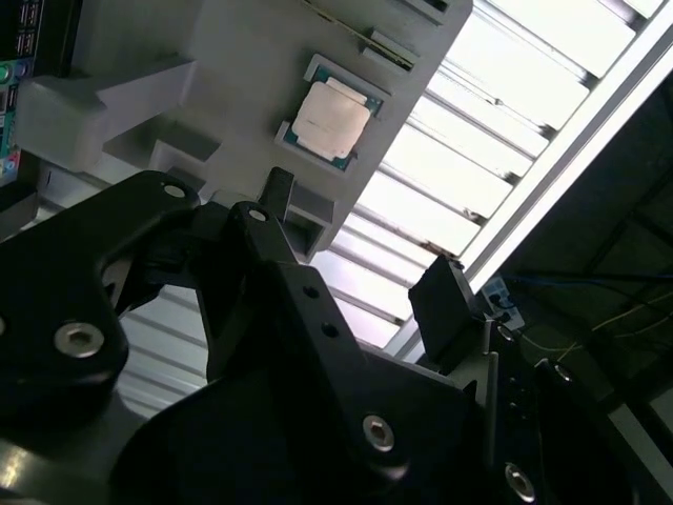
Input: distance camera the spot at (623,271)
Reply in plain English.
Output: The range from the camera to the spot at (623,271) is 50.5 inches.
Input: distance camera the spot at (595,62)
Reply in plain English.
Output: The range from the camera to the spot at (595,62) is 10.9 inches.
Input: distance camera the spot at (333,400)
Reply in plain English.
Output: The range from the camera to the spot at (333,400) is 2.5 inches.
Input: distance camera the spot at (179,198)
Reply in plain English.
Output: The range from the camera to the spot at (179,198) is 3.9 inches.
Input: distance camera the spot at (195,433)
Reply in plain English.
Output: The range from the camera to the spot at (195,433) is 2.3 inches.
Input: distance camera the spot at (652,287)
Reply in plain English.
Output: The range from the camera to the spot at (652,287) is 51.9 inches.
